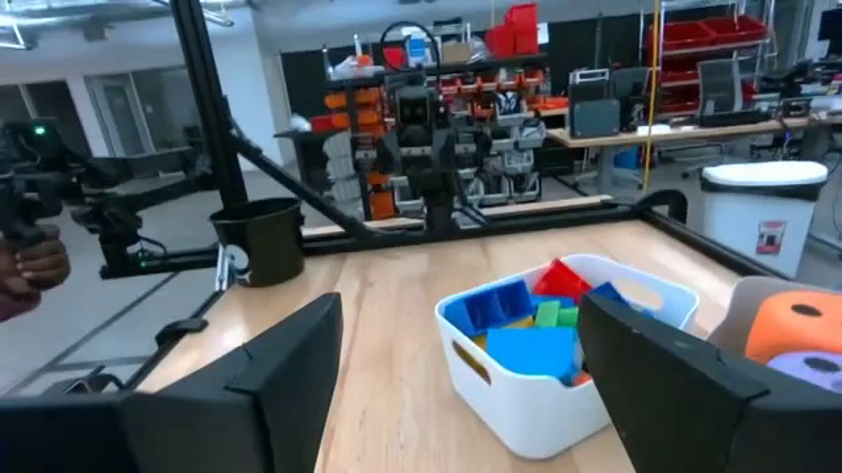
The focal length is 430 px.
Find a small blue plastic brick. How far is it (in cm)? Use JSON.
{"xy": [530, 350], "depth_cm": 30.8}
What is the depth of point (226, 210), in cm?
70.7
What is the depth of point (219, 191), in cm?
77.1
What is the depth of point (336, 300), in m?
0.101
